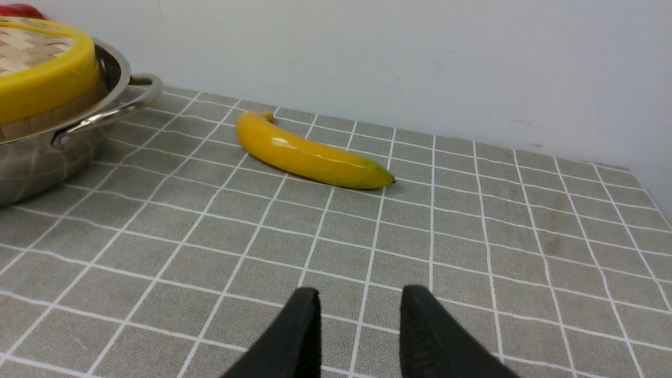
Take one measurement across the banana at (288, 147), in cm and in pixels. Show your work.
Physical size ≈ 16.7 cm
Edges: (236, 123), (377, 188)
Apparent size = √((377 - 236)² + (188 - 123)²) = 155 px
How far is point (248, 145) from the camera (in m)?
0.492
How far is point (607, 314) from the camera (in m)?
0.367
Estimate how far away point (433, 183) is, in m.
0.502
